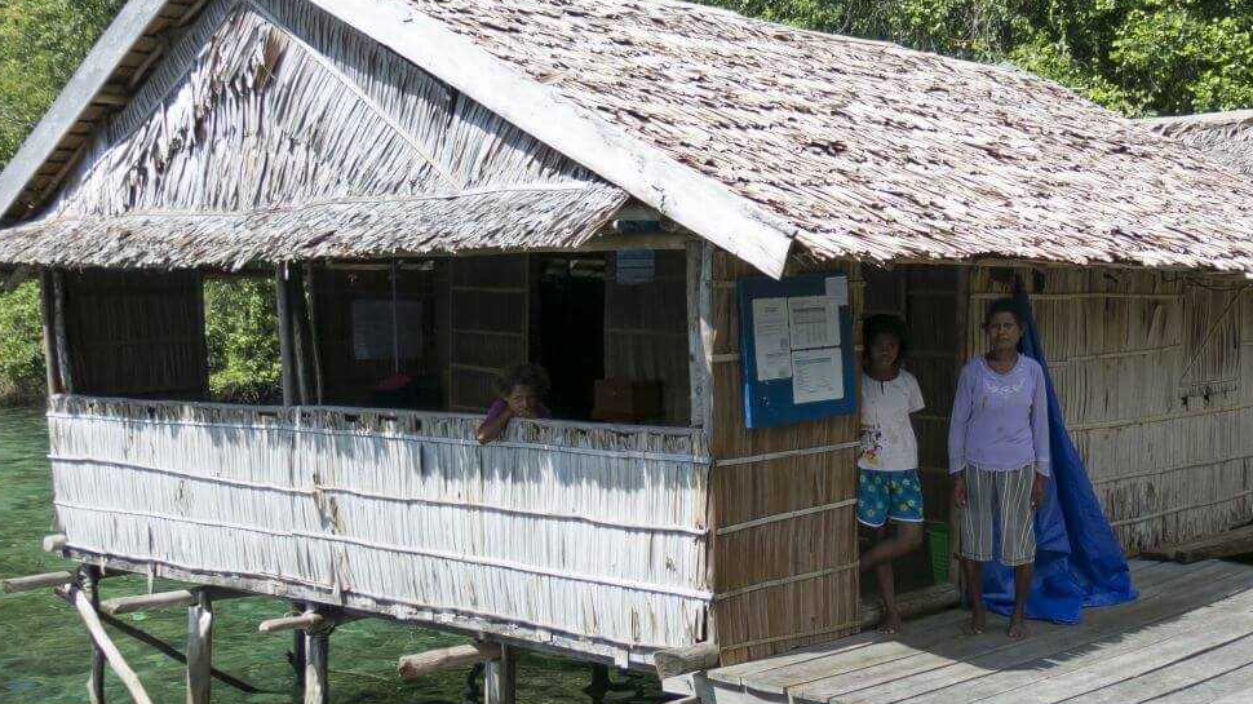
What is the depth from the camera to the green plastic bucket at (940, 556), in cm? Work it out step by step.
Opposite edges: (938, 521), (941, 584)
Real span across the view ≈ 36.0 cm
Apparent span = √((941 - 938)² + (584 - 521)²) = 63 px
Focal length ≈ 1490 px
Distance = focal length · real span / apparent span = 1490 · 36.0 / 63 = 851.4 cm
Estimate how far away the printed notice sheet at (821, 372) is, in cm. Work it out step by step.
Opposite edges: (818, 348), (818, 403)
Real span across the view ≈ 25.5 cm
Apparent span = 403 - 348 = 55 px
Distance = focal length · real span / apparent span = 1490 · 25.5 / 55 = 690.8 cm
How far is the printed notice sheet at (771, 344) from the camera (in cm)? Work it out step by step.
Opposite edges: (770, 297), (772, 381)
Real span across the view ≈ 37.7 cm
Apparent span = √((772 - 770)² + (381 - 297)²) = 84 px
Distance = focal length · real span / apparent span = 1490 · 37.7 / 84 = 668.7 cm
